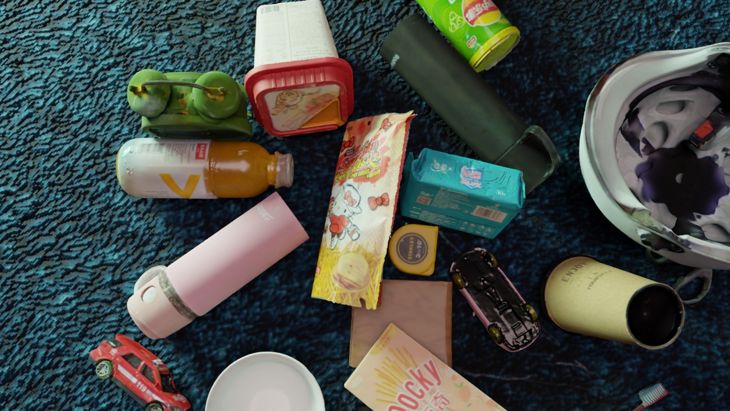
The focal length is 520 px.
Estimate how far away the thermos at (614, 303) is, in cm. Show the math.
Edge pixels: (542, 286), (685, 316)
Physical size across the line of sight ≈ 15.0 cm
Apparent size = sqrt((685 - 542)^2 + (316 - 286)^2) = 146 px
Distance = focal length * physical size / apparent size = 520 * 15.0 / 146 = 53.4 cm
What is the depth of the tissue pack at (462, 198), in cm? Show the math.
Edge pixels: (403, 176), (522, 206)
Physical size across the line of sight ≈ 13.6 cm
Apparent size = sqrt((522 - 403)^2 + (206 - 176)^2) = 123 px
Distance = focal length * physical size / apparent size = 520 * 13.6 / 123 = 57.5 cm
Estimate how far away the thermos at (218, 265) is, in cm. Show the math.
Edge pixels: (132, 319), (296, 217)
Physical size across the line of sight ≈ 21.3 cm
Apparent size = sqrt((296 - 132)^2 + (319 - 217)^2) = 193 px
Distance = focal length * physical size / apparent size = 520 * 21.3 / 193 = 57.4 cm
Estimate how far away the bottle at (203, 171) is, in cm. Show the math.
Edge pixels: (115, 167), (293, 167)
Physical size across the line of sight ≈ 20.2 cm
Apparent size = 293 - 115 = 178 px
Distance = focal length * physical size / apparent size = 520 * 20.2 / 178 = 59.0 cm
